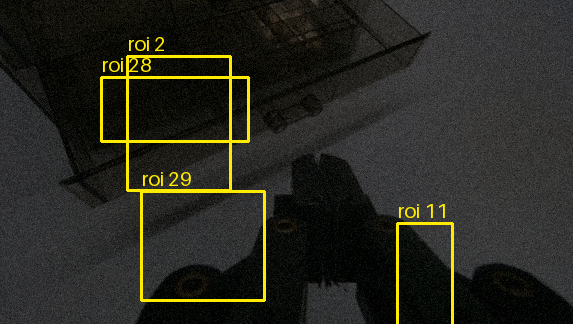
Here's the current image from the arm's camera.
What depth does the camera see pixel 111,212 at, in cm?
The camera is 18.0 centimetres from pixel 111,212.
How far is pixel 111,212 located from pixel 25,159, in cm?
Roughly 7.5 centimetres in a straight line.
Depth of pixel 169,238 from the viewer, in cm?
I'd say 17.5 centimetres.
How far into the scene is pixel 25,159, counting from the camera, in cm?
19.3 centimetres, roughly.
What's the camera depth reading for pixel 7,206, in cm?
Roughly 17.6 centimetres.
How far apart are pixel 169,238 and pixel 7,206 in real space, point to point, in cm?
The distance is about 10.1 centimetres.
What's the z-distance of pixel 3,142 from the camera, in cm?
Maybe 19.8 centimetres.
